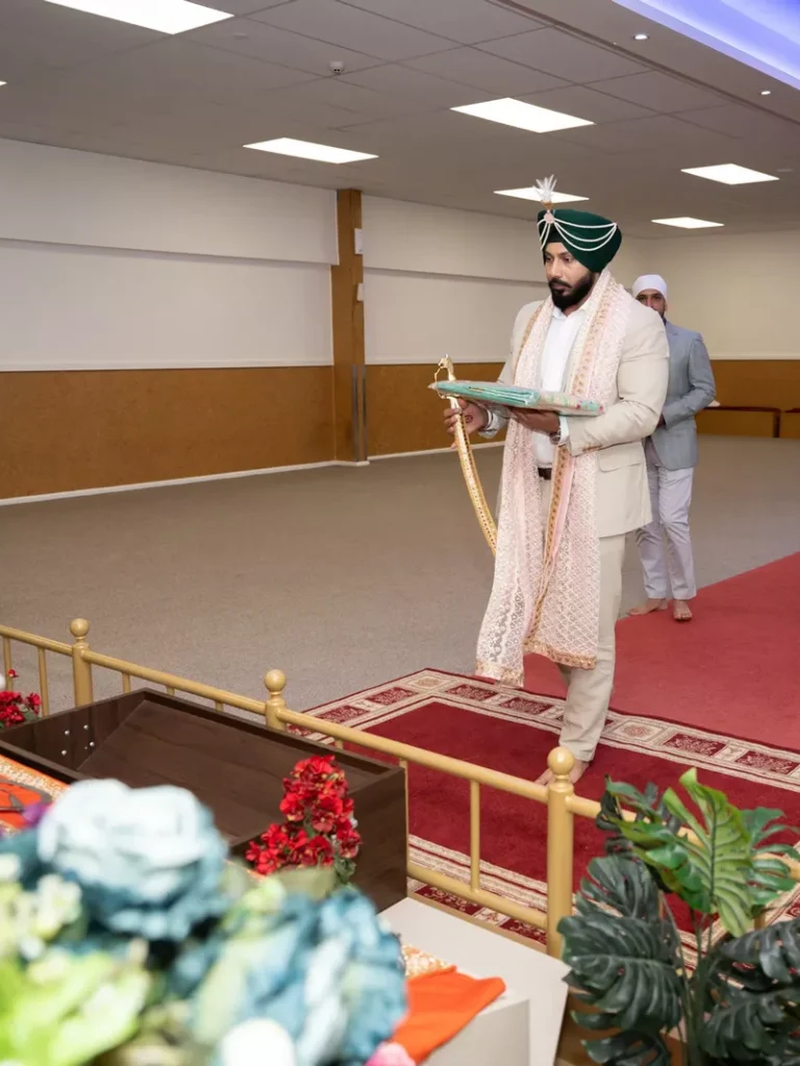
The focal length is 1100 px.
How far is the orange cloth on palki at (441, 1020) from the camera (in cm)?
114.8
